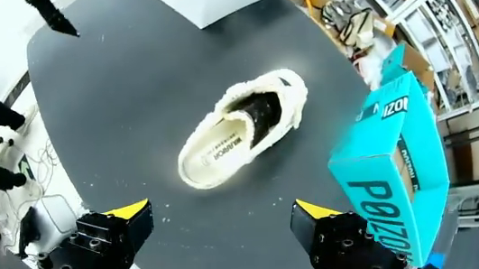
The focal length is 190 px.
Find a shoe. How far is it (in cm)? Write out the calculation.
Pixel: (257, 110)
Endpoints: (220, 99), (259, 153)
Size in the image = √((259 − 220)² + (153 − 99)²) = 67 px
Actual size ≈ 8.2 cm
Depth = focal length × actual size ÷ size in the image = 190 × 8.2 ÷ 67 = 23.3 cm
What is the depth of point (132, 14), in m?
0.33
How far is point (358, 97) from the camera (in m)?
0.39
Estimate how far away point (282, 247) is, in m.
0.29
